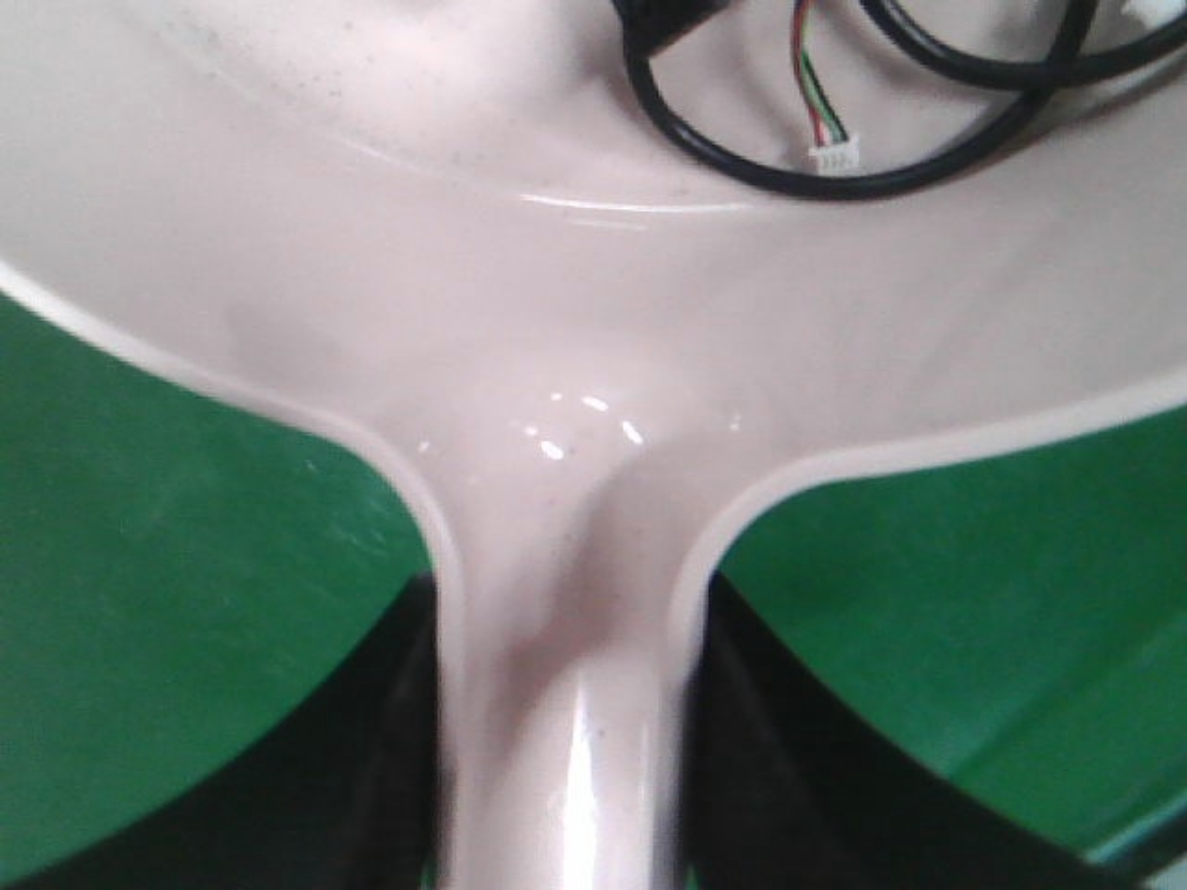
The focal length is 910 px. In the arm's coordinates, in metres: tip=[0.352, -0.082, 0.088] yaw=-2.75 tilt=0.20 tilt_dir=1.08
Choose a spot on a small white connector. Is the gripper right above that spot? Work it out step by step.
Small white connector: at (839, 158)
Where the gripper would land: (570, 631)
Error right in the image ~ 0.033 m
Error up in the image ~ 0.048 m
Image right, in the arm's axes = (cos(yaw), sin(yaw)) = (cos(-2.75), sin(-2.75)) = (-0.924, -0.382)
Image up, in the arm's axes = (-sin(yaw), cos(yaw)) = (0.382, -0.924)
Move = error right * image right + error up * image up = 0.033 * (-0.924, -0.382) + 0.048 * (0.382, -0.924) = (-0.012, -0.057) m
Goal = tip + move = (0.352, -0.082) + (-0.012, -0.057) = (0.340, -0.139) m
Distance to move = sqrt((-0.012)**2 + (-0.057)**2) = 0.058 m
Lined up (within 0.02 m)? 0.058 >= 0.02, so no
